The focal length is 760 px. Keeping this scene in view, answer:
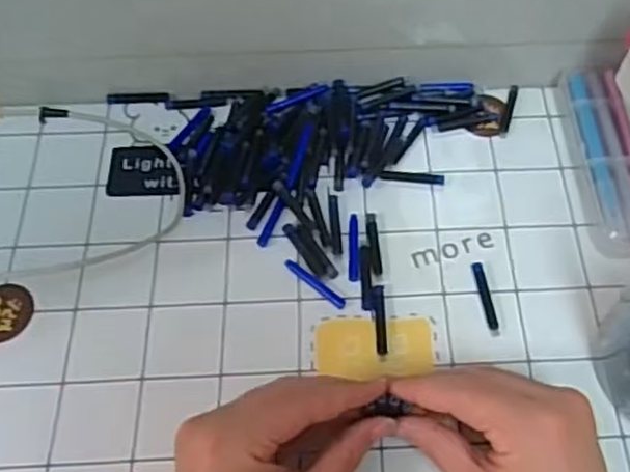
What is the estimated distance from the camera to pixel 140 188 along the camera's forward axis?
565 millimetres

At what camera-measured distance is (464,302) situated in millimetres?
505

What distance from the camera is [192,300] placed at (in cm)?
51.5

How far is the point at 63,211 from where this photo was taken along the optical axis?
1.830ft

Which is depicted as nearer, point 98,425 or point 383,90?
point 98,425

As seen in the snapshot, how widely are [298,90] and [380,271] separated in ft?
0.55

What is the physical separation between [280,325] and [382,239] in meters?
0.09

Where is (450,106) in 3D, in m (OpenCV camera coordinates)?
(0.105, -0.100, 0.580)

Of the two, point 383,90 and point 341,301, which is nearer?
point 341,301

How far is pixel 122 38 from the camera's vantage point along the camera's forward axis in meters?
0.58

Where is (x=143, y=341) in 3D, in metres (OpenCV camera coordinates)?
(-0.108, 0.067, 0.503)

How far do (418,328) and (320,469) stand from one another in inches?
5.01

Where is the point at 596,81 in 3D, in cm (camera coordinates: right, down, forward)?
(21.5, -11.8, 56.2)

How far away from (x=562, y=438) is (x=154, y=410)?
242 mm

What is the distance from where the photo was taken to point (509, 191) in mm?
547

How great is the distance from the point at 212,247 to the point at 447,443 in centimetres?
21.2

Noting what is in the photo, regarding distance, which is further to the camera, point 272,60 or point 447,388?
point 272,60

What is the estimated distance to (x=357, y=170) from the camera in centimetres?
55.2

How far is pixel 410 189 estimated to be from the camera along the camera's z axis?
550mm

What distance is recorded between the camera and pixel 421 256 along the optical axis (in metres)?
0.52

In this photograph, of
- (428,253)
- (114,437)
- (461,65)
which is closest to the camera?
(114,437)

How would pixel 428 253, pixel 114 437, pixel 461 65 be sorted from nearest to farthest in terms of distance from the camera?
pixel 114 437
pixel 428 253
pixel 461 65

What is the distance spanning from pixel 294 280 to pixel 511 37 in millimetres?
246
